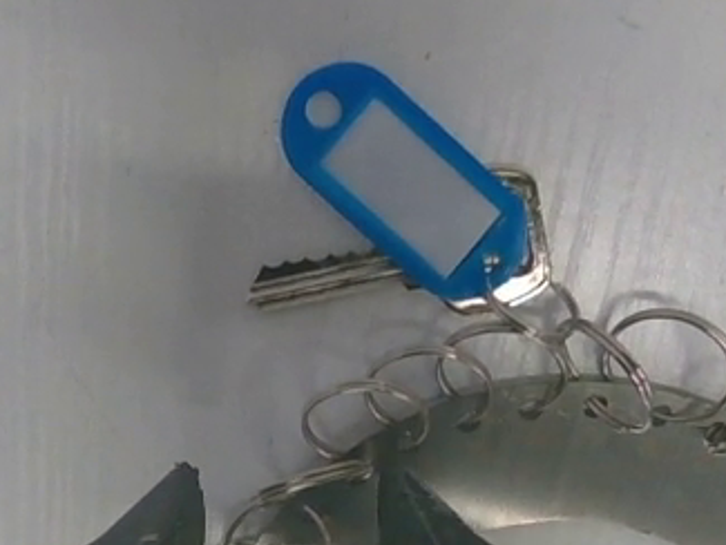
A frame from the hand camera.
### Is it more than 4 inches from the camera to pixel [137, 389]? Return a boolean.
true

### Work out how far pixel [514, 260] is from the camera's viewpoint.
around 6.2 inches

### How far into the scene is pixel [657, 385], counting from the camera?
around 6.4 inches

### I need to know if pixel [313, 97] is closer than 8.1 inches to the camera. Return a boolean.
true

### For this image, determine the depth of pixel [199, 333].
around 6.3 inches

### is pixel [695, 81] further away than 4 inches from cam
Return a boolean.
true

